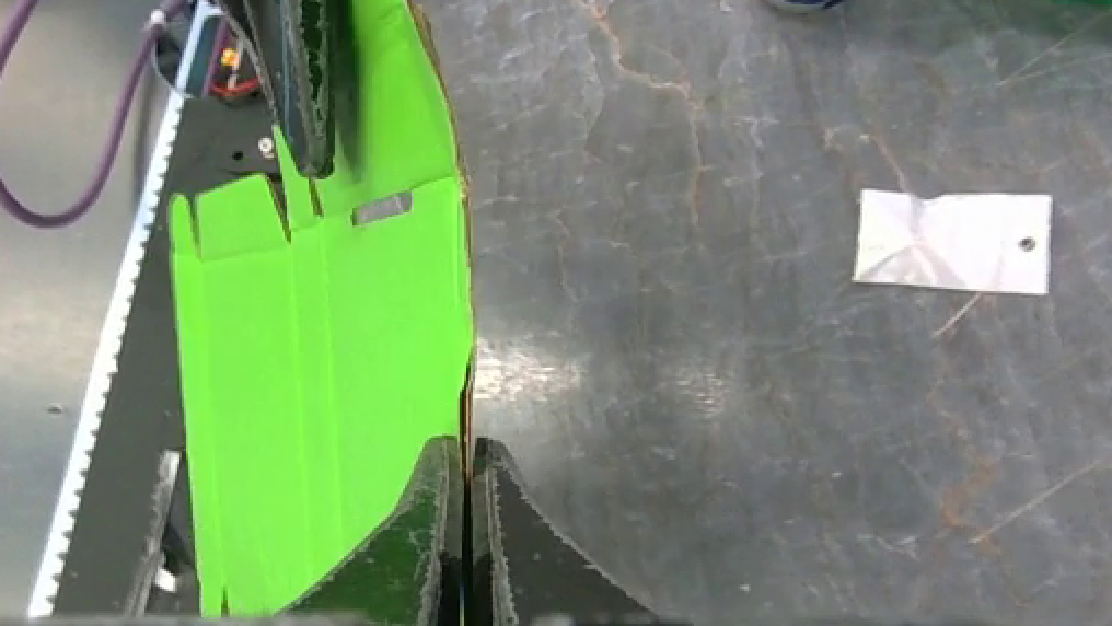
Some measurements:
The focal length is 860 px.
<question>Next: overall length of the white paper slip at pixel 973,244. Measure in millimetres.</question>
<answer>Roughly 80 mm at its longest.</answer>
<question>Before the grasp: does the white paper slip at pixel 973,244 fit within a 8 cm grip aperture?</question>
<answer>yes</answer>
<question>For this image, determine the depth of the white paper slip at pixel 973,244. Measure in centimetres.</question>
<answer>I'd say 37.7 cm.</answer>
